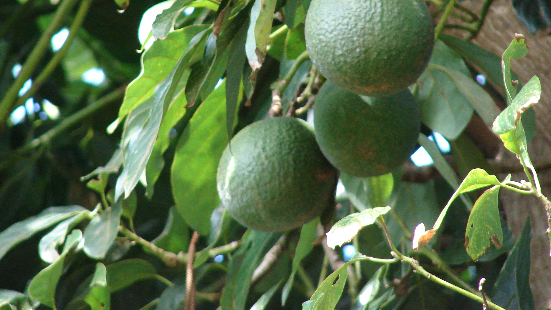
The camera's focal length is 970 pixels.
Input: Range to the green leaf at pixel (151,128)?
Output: Its depth is about 68.1 centimetres.
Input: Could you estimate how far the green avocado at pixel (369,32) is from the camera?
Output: 64.8 centimetres, roughly.
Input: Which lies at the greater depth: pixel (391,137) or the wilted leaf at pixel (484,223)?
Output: My answer is pixel (391,137).
